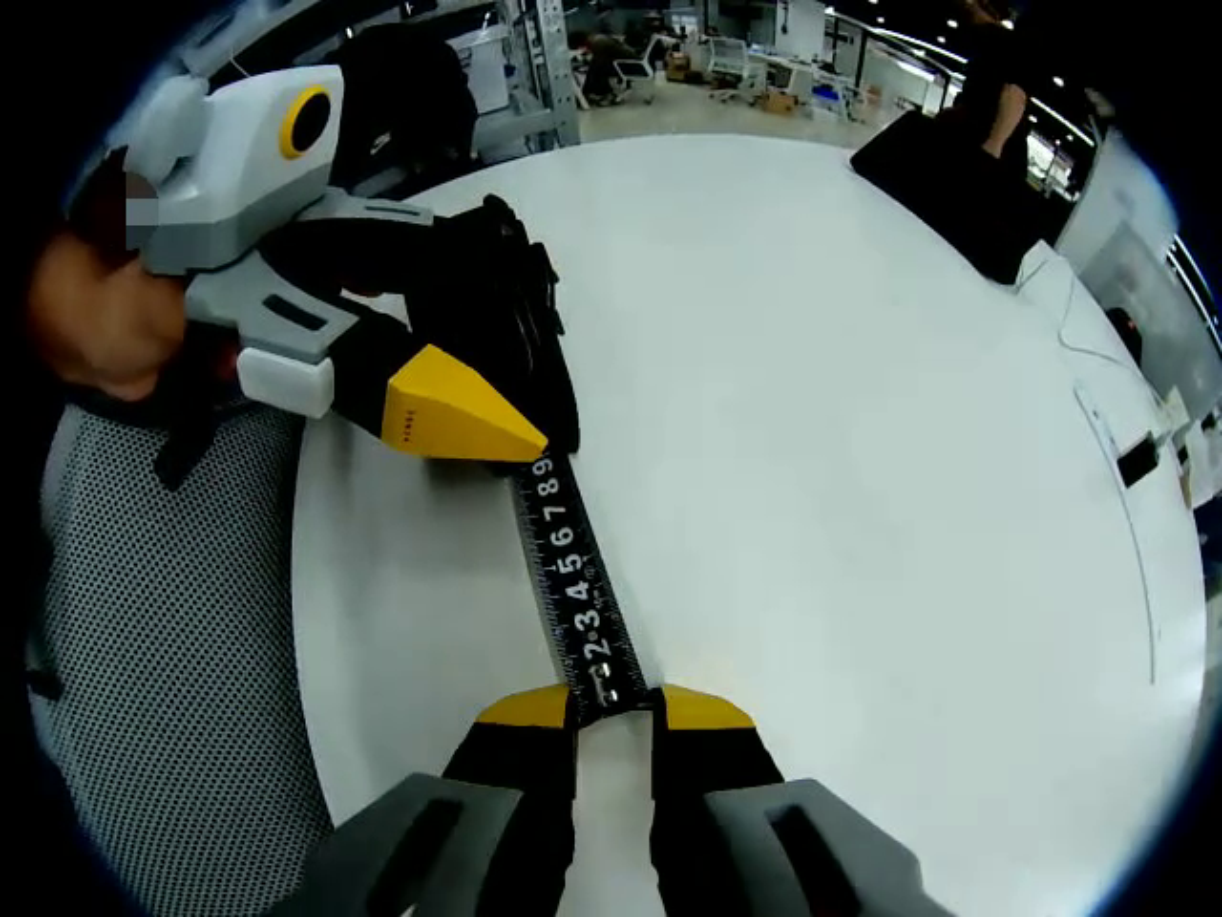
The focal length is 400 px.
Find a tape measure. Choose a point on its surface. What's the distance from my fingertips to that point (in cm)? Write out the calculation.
Where the fingertips would meet: at (626, 669), depth: about 12.5 cm
Tape measure: at (583, 621), depth: about 11.1 cm
Forward = object depth - fingertip depth = 11.1 - 12.5 = -1.4 cm
Right of the fingertips: about -1.3 cm
Down from the fingertips: about -2.2 cm
Total distance = sqrt(forward^2 + right^2 + down^2) = sqrt((-1.4)^2 + (-1.3)^2 + (-2.2)^2) = 2.9 cm
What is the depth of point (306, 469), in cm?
17.3
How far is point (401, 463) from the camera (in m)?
0.17
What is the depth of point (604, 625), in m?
0.11
